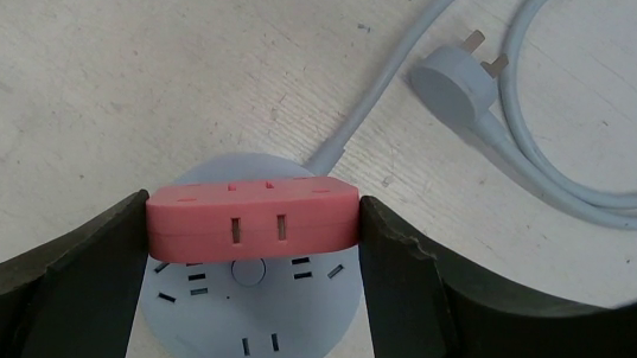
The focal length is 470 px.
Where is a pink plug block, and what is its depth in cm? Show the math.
Location: (299, 216)
Opposite edges: (147, 226), (358, 213)
Size in the image = √((358 - 147)² + (226 - 213)²) = 211 px
Physical size ≈ 6.0 cm
Distance = focal length × physical size / size in the image = 470 × 6.0 / 211 = 13.4 cm
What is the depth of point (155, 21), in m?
0.233
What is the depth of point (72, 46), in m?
0.233
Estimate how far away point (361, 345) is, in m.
0.227
